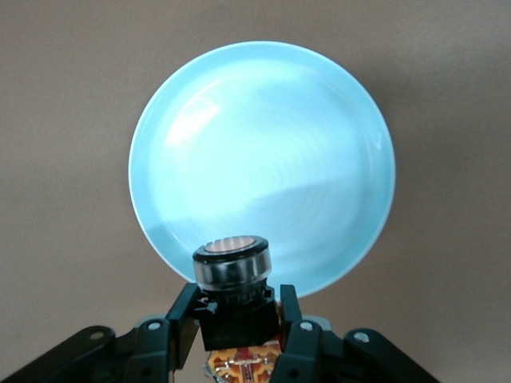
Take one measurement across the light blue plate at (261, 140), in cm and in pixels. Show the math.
True size ~ 18.3 cm
Opposite edges: (131, 147), (393, 183)
Size in the image = sqrt((393 - 131)**2 + (183 - 147)**2) = 264 px
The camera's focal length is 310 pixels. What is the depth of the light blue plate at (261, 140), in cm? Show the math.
Distance from the camera = focal length * true size / size in the image = 310 * 18.3 / 264 = 21.5 cm
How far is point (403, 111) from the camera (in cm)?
21.9
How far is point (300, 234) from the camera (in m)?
0.24
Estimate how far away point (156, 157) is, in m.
0.22
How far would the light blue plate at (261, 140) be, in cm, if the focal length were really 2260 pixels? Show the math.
Distance from the camera = focal length * true size / size in the image = 2260 * 18.3 / 264 = 156.7 cm
